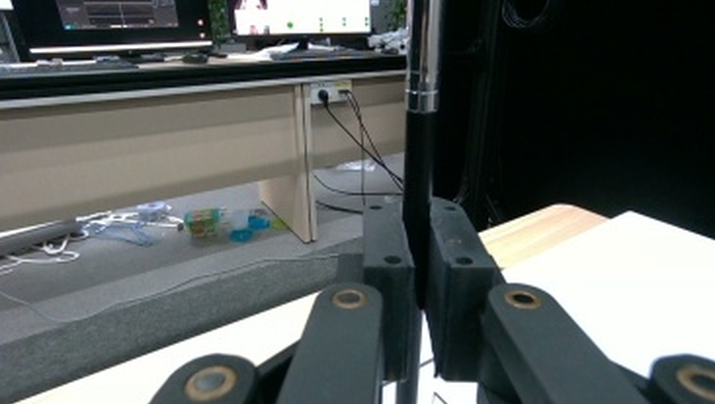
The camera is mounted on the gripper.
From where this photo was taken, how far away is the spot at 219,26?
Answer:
172.4 centimeters
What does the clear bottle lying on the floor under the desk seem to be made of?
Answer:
The bottle seems to be made of clear plastic.
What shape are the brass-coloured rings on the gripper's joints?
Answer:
The brass-coloured rings are round.
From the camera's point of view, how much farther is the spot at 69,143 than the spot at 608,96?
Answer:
17.7 centimeters
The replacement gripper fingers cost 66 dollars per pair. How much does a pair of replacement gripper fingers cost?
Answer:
A pair of replacement gripper fingers costs 66 dollars.
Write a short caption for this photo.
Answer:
Robot gripper near an office desk
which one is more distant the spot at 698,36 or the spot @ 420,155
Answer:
the spot at 698,36
